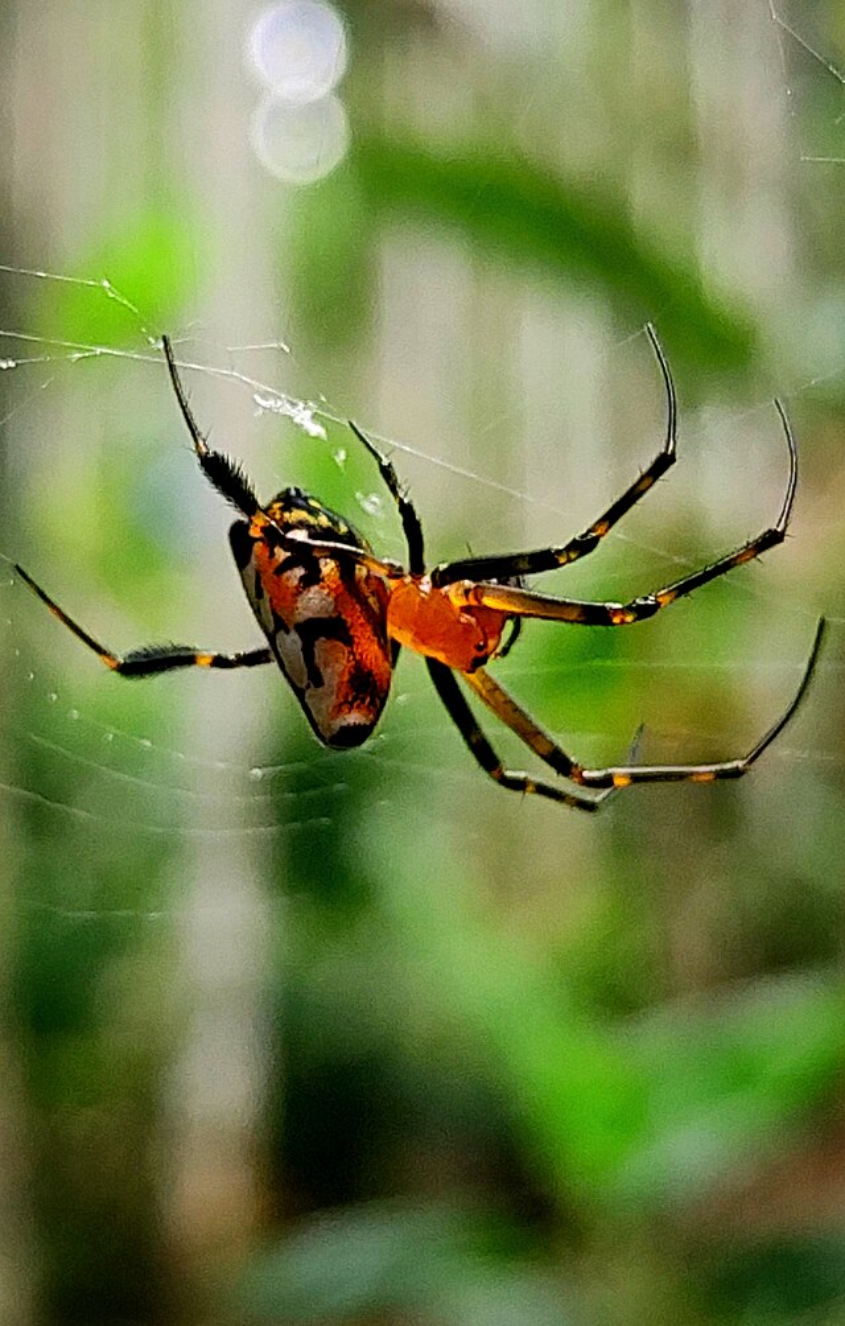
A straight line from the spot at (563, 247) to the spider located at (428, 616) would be 1.0 inches long.
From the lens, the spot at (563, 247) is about 3.5 inches away.
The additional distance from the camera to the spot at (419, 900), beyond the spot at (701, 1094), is 1.0 inches.
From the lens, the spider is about 2.8 inches away.
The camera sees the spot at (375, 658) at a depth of 2.8 inches.
